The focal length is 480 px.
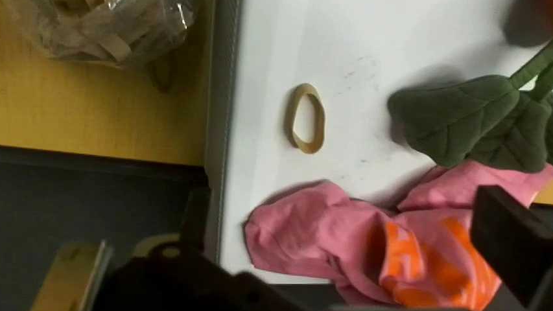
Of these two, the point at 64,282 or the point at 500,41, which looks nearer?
the point at 64,282

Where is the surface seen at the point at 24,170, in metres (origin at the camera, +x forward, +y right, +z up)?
(0.521, -0.280, -0.017)

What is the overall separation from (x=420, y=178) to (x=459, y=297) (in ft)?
0.328

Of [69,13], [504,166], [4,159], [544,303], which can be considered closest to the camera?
[544,303]

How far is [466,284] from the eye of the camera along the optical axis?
12.32 inches

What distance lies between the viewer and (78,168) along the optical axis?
53.7 cm

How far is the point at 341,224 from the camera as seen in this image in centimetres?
32.4

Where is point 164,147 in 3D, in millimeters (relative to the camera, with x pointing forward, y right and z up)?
(535, -127, 9)

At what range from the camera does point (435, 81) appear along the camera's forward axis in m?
0.330

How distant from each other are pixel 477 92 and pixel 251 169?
159 mm

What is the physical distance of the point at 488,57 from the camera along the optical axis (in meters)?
0.323

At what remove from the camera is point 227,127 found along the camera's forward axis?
0.339 m

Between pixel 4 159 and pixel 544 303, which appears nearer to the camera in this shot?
pixel 544 303

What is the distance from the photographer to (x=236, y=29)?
300 mm

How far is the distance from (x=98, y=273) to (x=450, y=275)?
0.267m

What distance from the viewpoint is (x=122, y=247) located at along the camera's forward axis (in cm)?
49.1

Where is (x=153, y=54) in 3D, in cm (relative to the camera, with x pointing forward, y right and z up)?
(32.3, -8.4, 6.9)

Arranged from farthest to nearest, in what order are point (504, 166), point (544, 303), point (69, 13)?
point (504, 166)
point (69, 13)
point (544, 303)

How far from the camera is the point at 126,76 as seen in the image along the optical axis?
1.566 ft

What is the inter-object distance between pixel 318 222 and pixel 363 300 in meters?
0.080

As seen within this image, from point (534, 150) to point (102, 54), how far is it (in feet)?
0.940

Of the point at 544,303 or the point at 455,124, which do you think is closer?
the point at 544,303

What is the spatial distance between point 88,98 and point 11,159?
123mm
